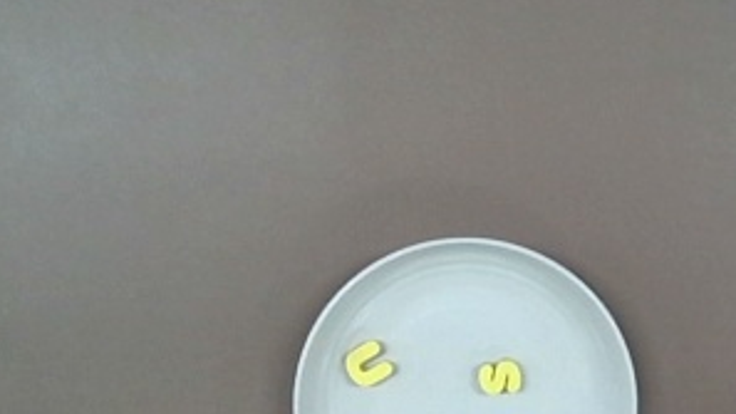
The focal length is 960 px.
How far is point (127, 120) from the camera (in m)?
0.549
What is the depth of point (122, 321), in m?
0.566
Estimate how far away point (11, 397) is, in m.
0.572
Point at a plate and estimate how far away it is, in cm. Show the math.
Location: (464, 407)
Endpoints: (293, 405), (635, 405)
Size in pixels = 635 − 293 = 342 px
True size ≈ 19.8 cm
Depth = focal length × true size ÷ size in pixels = 960 × 19.8 ÷ 342 = 55.6 cm
